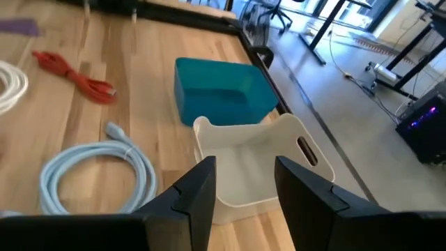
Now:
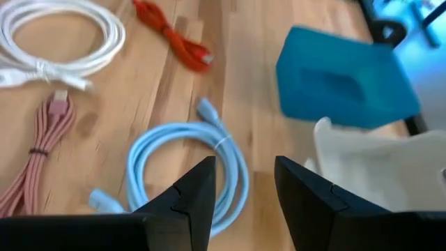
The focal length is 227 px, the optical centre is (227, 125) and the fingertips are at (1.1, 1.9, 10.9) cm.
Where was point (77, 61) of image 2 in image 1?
out of view
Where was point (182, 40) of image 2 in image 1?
[87, 80]
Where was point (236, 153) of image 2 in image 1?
[143, 159]
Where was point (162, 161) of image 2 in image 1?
[76, 177]
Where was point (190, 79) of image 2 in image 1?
[98, 110]
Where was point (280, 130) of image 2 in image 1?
[181, 137]
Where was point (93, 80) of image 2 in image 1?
out of view
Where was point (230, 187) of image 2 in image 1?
[139, 185]
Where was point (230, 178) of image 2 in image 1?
[139, 179]
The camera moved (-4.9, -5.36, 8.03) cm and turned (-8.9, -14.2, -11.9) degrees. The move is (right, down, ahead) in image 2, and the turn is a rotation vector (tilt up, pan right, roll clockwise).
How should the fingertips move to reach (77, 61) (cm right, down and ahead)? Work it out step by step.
Match in image 1: out of view, so can't triangulate
Depth by eye: about 26.1 cm
Right of the camera: about -17.5 cm
Down from the camera: about -7.5 cm
Offset = (right, down, depth) - fingertips = (-17.5, -7.5, 26.1) - (1.1, 1.9, 10.9) = (-18.6, -9.4, 15.2) cm
Between the fingers? no
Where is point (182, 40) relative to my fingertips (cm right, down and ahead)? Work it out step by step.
Match in image 1: (87, 80)
Lens distortion: small, but the parallax is too slight for a reliable depth
Depth by eye: about 32.6 cm
Right of the camera = (x - centre x) * depth / focal length = (182 - 227) * 32.6 / 227 = -6.5 cm
Down from the camera = (y - centre y) * depth / focal length = (40 - 125) * 32.6 / 227 = -12.2 cm
Offset = (right, down, depth) - fingertips = (-6.5, -12.2, 32.6) - (1.1, 1.9, 10.9) = (-7.6, -14.1, 21.7) cm
Between the fingers? no
